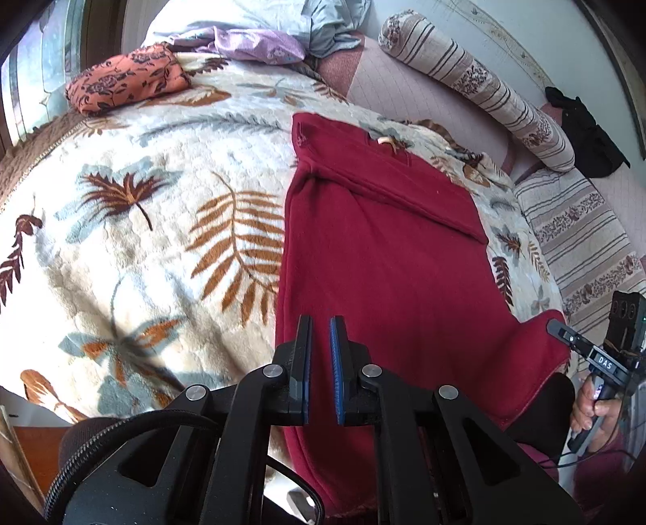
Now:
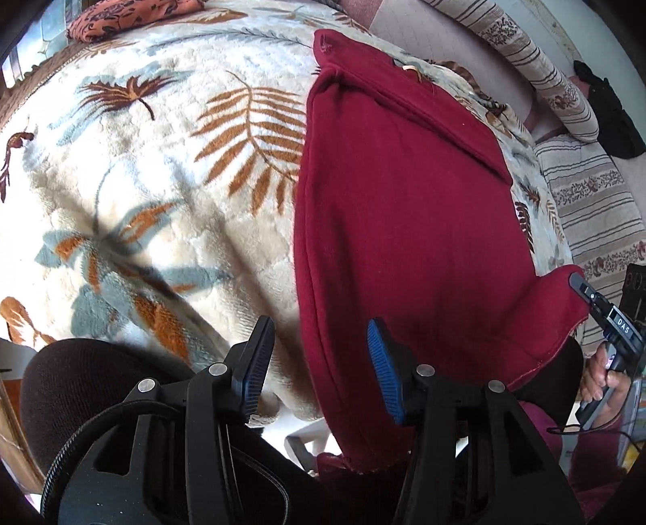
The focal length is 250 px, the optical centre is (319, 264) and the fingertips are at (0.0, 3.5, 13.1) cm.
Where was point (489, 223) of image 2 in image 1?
[461, 294]
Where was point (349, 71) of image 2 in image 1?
[323, 164]
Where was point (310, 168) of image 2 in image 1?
[288, 275]
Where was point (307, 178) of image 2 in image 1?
[286, 286]
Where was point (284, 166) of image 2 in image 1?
[266, 279]
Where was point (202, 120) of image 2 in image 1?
[194, 233]
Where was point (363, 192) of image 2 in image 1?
[335, 294]
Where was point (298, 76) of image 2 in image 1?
[278, 172]
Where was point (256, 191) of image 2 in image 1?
[244, 305]
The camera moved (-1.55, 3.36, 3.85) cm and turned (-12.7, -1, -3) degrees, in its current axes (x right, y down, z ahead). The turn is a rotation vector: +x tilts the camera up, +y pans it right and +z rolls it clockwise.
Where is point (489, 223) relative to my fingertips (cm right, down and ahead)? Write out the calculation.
Match in image 1: (461, 294)
Lens distortion: too large to triangulate
Depth ~ 24.3 cm
Right of the camera ~ 20.1 cm
Down from the camera ~ -4.9 cm
From the fingertips = (right, down, depth) - fingertips = (20.1, -4.9, 24.3) - (0.0, 3.5, 13.1) = (20.1, -8.4, 11.2) cm
Between the fingers? no
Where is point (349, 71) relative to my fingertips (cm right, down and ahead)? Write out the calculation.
Match in image 1: (323, 164)
Lens distortion: too large to triangulate
Depth ~ 21.8 cm
Right of the camera ~ 3.4 cm
Down from the camera ~ -21.9 cm
From the fingertips = (right, down, depth) - fingertips = (3.4, -21.9, 21.8) - (0.0, 3.5, 13.1) = (3.4, -25.4, 8.7) cm
Between the fingers? no
